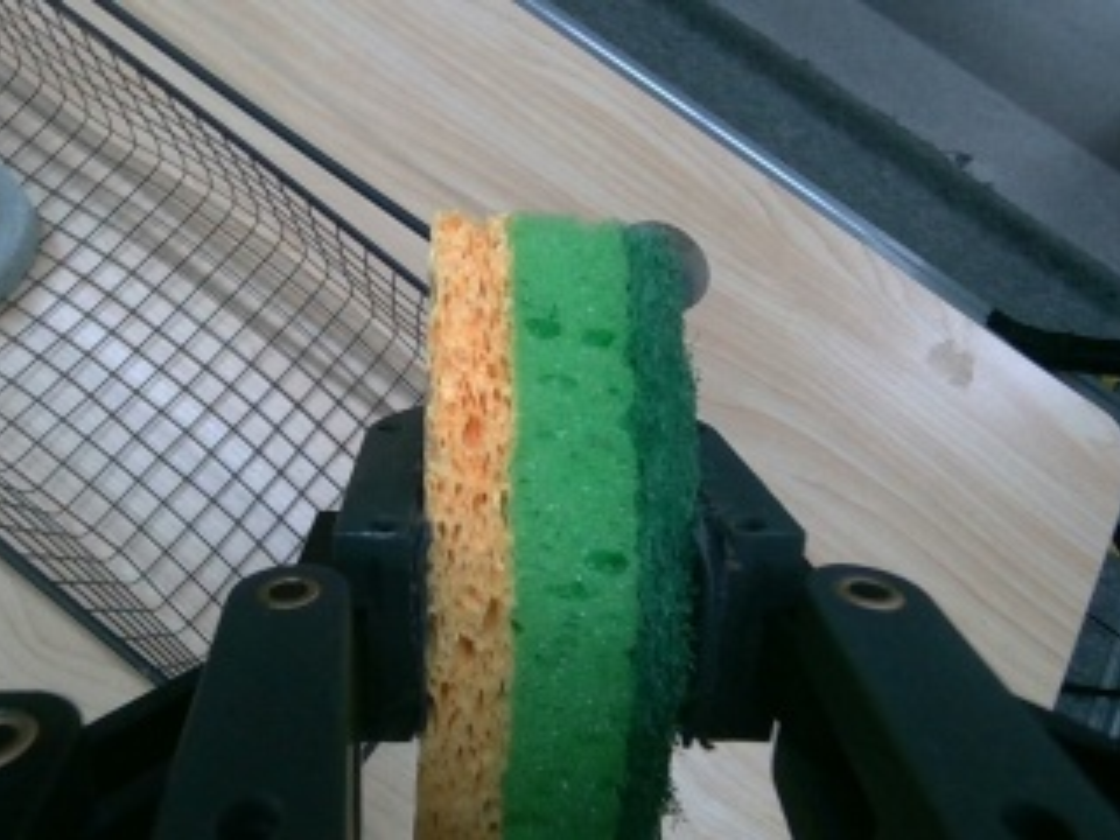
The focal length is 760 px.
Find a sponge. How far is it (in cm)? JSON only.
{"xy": [561, 477], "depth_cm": 7.6}
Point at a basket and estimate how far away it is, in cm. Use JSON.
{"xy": [124, 425], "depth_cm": 29.9}
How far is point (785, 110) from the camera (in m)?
1.201
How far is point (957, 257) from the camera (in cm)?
116.3
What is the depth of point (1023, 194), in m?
1.225
